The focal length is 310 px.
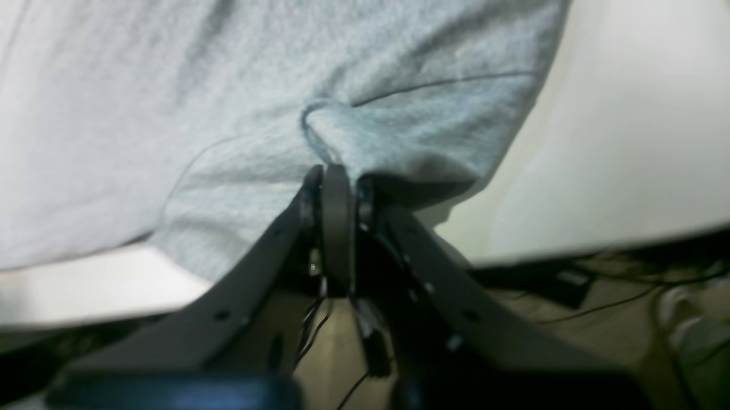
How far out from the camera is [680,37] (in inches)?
5.26

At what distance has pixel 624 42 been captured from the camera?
0.139 metres

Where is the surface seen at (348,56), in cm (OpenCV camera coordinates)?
(-0.9, -7.3, 15.3)

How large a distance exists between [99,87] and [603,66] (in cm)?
28.6

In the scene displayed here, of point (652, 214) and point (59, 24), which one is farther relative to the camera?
point (59, 24)

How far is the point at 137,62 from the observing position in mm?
190

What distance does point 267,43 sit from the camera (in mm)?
168

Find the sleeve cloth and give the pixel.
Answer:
[341, 131]

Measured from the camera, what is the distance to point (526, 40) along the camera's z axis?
140 mm

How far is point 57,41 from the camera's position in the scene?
203mm

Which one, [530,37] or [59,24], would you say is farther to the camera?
[59,24]

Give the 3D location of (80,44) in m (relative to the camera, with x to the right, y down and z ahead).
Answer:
(-0.185, -0.104, 0.199)

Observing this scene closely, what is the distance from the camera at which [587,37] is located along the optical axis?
0.468 feet

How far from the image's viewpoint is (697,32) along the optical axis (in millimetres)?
132

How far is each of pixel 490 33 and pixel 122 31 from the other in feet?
0.701

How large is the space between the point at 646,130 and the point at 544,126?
4.2 cm
